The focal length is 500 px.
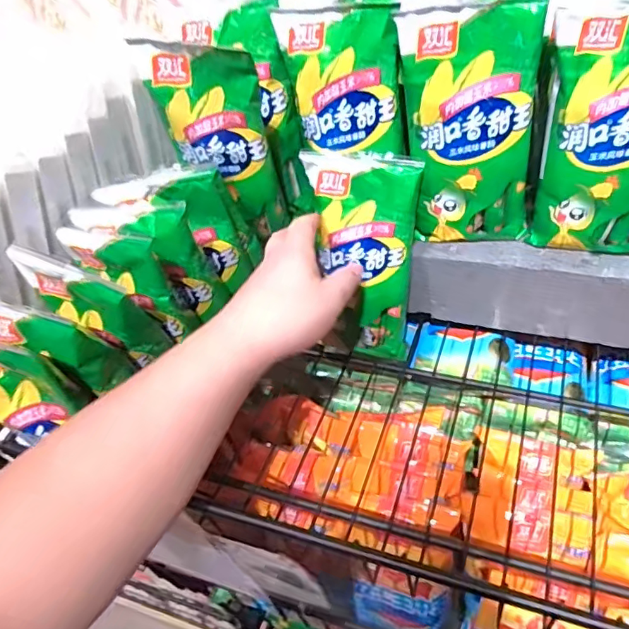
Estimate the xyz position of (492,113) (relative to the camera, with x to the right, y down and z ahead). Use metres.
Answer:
(0.138, -0.155, 0.359)

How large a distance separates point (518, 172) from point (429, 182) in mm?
75

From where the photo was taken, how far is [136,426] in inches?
12.21

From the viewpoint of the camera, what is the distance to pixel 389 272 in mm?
446

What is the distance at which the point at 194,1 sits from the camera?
1.560ft

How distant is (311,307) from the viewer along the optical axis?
358 mm

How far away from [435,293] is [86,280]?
302 mm

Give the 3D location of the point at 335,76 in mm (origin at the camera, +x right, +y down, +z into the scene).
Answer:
(18, -193, 396)

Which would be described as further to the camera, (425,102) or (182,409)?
(425,102)

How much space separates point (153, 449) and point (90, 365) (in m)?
0.081

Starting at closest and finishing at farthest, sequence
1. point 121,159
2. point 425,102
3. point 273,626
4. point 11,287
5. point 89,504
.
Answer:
point 89,504 → point 425,102 → point 11,287 → point 121,159 → point 273,626

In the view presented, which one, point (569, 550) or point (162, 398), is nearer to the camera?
point (162, 398)

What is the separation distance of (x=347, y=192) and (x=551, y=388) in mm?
294

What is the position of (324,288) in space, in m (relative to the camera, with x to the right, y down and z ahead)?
(0.010, -0.020, 0.364)

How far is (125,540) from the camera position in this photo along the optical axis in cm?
31.4

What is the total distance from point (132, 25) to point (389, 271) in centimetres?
36.2

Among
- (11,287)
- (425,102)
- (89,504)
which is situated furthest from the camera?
(11,287)

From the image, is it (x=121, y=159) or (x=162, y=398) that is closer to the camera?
(x=162, y=398)

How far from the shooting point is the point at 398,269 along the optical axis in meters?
0.446

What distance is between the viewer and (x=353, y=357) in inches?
20.39

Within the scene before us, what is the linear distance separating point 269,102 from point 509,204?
227mm

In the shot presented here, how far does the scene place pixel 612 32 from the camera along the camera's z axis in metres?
0.301

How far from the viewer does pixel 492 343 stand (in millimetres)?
512
